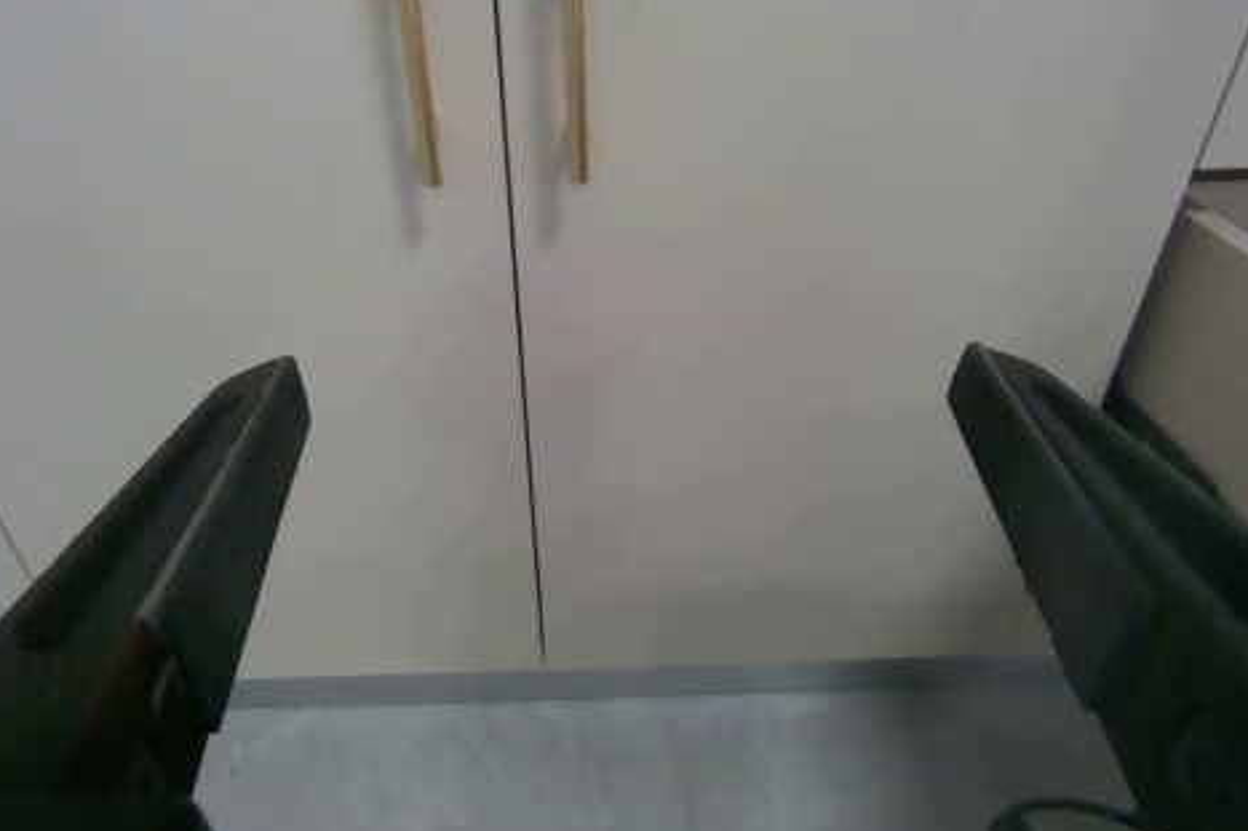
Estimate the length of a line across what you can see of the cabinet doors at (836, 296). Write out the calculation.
Real size ≈ 40.1 cm
Edges: (522, 296), (1139, 296)
Size in the image = 1139 - 522 = 617 px
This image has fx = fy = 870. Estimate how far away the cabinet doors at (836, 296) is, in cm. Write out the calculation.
Depth = focal length · real size / size in the image = 870 · 40.1 / 617 = 56.5 cm
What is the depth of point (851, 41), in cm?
46.5
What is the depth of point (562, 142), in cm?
49.6
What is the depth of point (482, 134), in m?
0.49
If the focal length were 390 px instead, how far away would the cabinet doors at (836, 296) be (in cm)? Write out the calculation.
Depth = focal length · real size / size in the image = 390 · 40.1 / 617 = 25.3 cm
